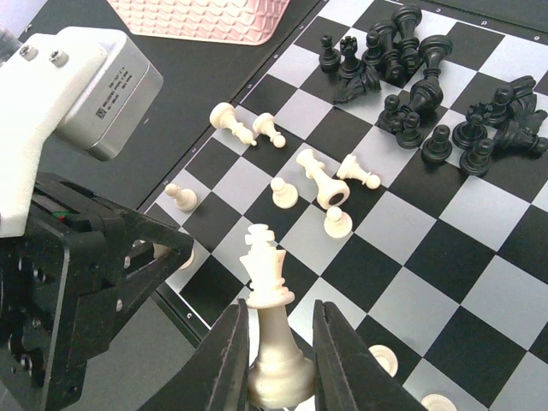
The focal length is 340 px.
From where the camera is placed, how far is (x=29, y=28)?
16.58 inches

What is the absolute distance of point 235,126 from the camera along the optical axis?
0.758 ft

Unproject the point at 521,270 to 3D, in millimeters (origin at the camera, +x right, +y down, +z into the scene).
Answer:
(122, 31, 160)

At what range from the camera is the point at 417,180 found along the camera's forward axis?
191 mm

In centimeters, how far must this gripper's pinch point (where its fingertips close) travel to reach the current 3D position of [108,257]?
6.6

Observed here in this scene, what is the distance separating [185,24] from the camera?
0.985 ft

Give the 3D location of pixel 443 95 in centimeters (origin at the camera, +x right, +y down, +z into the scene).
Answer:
(10.7, -6.8, 20.5)

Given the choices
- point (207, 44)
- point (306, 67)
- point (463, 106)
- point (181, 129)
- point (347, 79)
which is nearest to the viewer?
point (463, 106)

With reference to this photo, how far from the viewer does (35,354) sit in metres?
0.110

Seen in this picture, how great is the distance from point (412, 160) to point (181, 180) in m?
0.154

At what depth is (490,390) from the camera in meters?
0.148

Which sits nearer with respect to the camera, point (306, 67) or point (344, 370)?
point (344, 370)

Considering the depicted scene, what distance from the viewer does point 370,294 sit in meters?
0.176

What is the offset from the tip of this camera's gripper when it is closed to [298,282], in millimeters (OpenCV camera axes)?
(13, 9, 94)

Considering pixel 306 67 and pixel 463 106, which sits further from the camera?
pixel 306 67

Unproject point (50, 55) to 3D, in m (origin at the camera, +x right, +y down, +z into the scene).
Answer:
(-0.070, -0.048, 0.105)

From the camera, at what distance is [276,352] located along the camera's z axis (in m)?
0.085

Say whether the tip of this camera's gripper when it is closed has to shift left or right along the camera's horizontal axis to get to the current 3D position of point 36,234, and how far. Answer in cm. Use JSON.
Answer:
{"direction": "left", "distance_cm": 7.8}

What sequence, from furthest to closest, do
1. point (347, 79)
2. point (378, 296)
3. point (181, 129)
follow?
point (181, 129) → point (347, 79) → point (378, 296)

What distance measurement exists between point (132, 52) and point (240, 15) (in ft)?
0.587

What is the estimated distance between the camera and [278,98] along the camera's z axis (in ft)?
0.792

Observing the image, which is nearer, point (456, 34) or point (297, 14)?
point (456, 34)

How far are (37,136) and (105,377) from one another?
0.183 meters

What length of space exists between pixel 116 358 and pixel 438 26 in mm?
311

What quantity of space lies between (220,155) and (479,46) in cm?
18.2

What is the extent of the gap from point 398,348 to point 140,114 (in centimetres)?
15.8

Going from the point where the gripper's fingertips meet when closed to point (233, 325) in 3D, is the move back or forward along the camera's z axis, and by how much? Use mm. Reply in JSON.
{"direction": "back", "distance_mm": 19}
